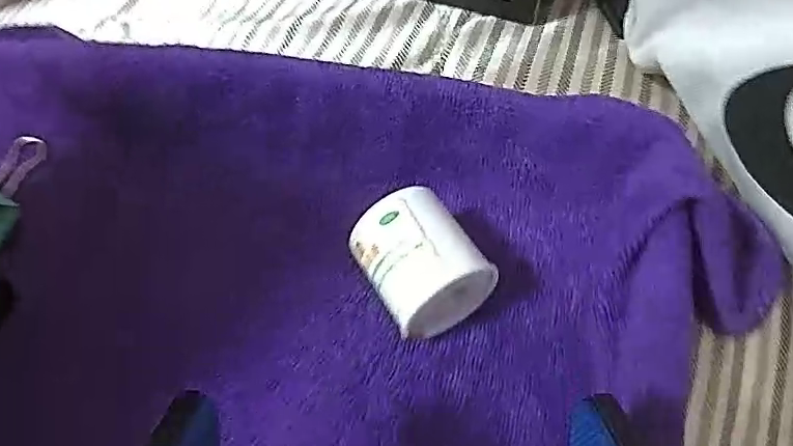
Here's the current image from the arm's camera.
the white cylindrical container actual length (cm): 4
